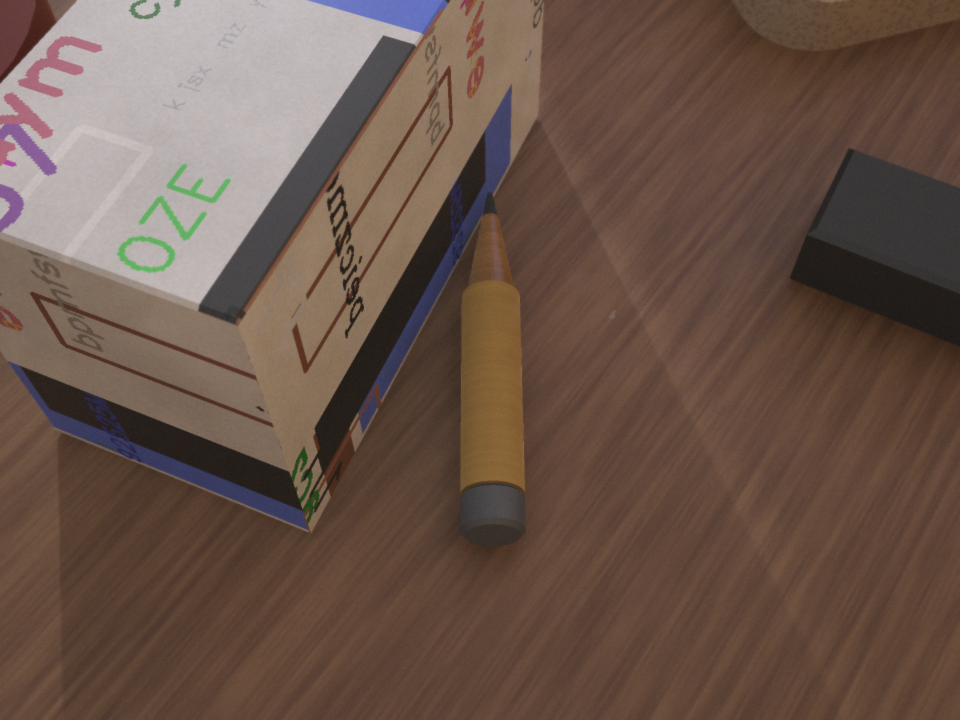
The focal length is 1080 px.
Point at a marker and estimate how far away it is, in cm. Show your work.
Position in the image: (491, 396)
Endpoints: (461, 369), (521, 369)
Size in pixels = 521 − 461 = 60 px
Physical size ≈ 1.3 cm
Depth = focal length × physical size ÷ size in pixels = 1080 × 1.3 ÷ 60 = 23.4 cm
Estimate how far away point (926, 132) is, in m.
0.279
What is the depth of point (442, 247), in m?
0.241
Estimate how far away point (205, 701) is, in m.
0.203
